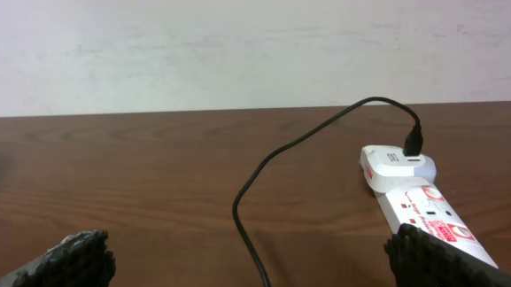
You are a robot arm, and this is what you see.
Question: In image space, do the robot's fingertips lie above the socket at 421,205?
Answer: No.

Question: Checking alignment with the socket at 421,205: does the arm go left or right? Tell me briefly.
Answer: Measured against the claw, the socket at 421,205 lies right.

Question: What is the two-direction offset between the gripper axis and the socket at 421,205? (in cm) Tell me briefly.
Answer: Move 18.8 centimeters right and 10.5 centimeters down.

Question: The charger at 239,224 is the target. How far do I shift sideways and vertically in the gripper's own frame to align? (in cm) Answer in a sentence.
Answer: It's 0.4 centimeters left and 14.4 centimeters down in the gripper's frame.

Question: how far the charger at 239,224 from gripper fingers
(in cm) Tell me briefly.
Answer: Distance from the fingertips to the charger at 239,224: 24.2 centimeters.

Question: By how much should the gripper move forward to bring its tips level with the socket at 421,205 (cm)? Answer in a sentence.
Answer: Measured along the approach axis, the fingertips are short of the socket at 421,205 by 17.8 centimeters.

